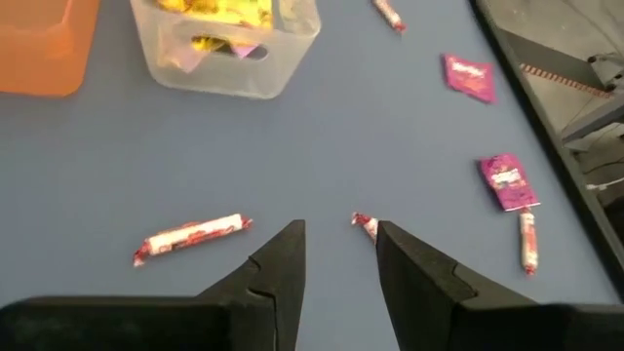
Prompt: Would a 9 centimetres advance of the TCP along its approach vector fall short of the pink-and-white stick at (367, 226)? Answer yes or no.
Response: Yes

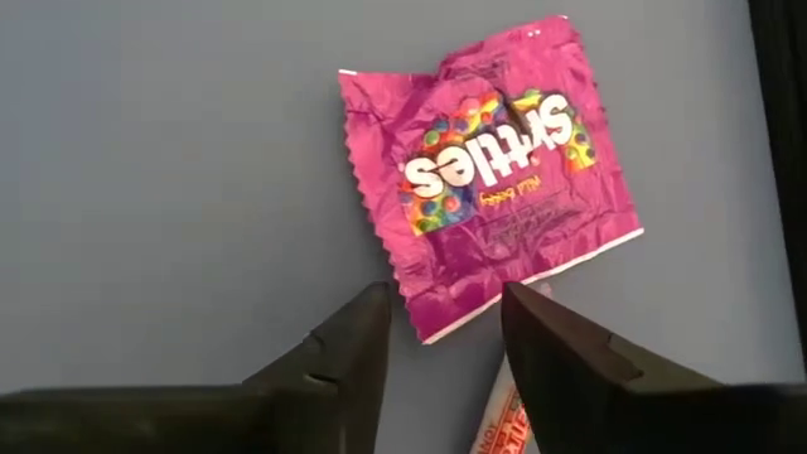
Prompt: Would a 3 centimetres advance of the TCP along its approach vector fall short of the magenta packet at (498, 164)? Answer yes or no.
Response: No

